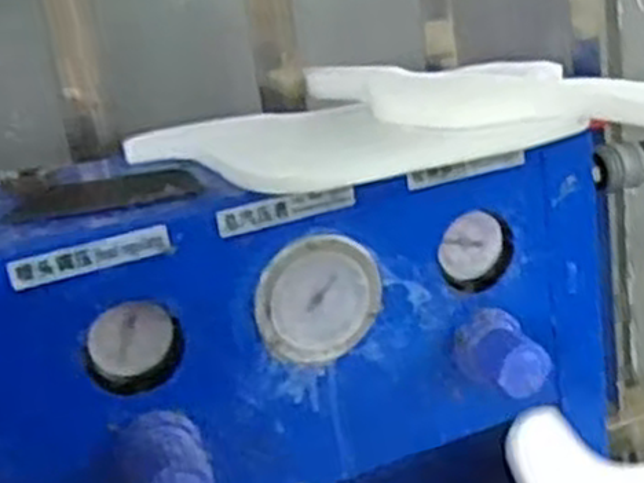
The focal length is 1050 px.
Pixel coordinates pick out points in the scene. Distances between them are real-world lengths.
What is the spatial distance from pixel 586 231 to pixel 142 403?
0.743 feet

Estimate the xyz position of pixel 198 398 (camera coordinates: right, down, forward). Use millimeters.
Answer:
(-52, 68, 468)

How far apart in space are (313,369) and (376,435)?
51mm

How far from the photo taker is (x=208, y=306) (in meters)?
0.457

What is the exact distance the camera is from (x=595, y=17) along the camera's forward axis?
63.2 cm

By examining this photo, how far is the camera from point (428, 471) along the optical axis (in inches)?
26.10

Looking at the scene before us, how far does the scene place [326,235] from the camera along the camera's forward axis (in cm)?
46.7

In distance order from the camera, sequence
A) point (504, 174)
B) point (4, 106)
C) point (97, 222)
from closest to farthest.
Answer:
point (97, 222) < point (504, 174) < point (4, 106)

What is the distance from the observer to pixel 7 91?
659mm

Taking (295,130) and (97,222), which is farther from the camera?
(295,130)

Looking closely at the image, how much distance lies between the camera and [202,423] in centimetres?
46.9

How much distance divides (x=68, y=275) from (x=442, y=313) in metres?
0.173

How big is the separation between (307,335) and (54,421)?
110mm

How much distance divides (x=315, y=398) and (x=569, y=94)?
0.182 metres

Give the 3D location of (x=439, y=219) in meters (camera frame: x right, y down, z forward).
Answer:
(0.055, -0.010, 0.489)

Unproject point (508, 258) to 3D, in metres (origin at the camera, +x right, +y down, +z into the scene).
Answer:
(0.092, 0.008, 0.513)

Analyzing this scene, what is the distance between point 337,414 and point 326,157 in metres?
0.120

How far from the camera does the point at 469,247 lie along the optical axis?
0.511 meters

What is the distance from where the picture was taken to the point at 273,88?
580mm

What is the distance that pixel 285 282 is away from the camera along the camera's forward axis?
0.466 metres

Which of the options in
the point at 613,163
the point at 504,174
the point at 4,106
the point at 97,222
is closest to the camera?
the point at 97,222

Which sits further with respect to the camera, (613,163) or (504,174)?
(613,163)
